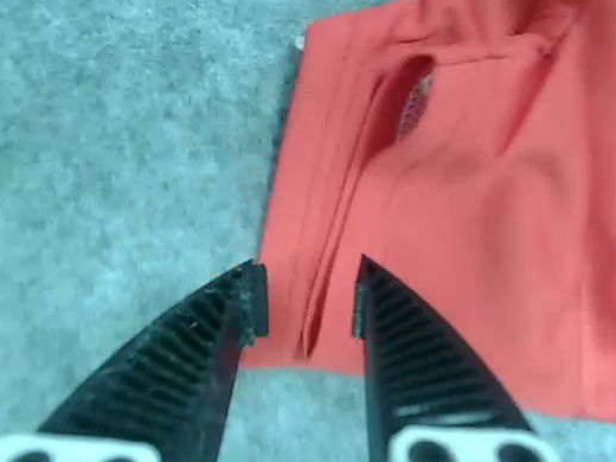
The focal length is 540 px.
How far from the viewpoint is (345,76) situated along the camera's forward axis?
148mm

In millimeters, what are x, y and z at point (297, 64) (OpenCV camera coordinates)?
(-3, -47, 152)

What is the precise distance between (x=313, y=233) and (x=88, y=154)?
0.069 m

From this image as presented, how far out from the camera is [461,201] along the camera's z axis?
162 millimetres

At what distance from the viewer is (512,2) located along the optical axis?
15.0 centimetres

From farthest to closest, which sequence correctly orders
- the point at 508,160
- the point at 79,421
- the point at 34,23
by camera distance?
the point at 508,160, the point at 34,23, the point at 79,421

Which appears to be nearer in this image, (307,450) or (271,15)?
(271,15)

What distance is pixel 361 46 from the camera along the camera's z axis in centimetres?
14.7

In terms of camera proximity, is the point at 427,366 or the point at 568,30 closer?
the point at 427,366

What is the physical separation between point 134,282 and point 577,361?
0.144 meters

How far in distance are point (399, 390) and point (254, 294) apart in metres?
0.046

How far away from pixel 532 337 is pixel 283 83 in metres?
0.111

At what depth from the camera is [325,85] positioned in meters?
0.149

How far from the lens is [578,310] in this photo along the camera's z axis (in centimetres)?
17.5

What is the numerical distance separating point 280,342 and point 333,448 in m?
0.062

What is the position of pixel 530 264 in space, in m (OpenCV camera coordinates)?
(0.068, 0.010, 0.168)

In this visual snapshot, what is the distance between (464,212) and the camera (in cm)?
16.3

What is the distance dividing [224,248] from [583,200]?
4.37 inches

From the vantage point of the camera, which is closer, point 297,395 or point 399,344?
point 399,344

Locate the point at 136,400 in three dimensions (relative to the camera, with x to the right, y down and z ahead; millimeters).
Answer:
(-28, 28, 89)

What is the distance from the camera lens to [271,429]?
198 millimetres

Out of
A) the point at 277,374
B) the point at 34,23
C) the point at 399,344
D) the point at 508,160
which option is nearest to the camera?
the point at 399,344

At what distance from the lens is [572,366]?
178mm
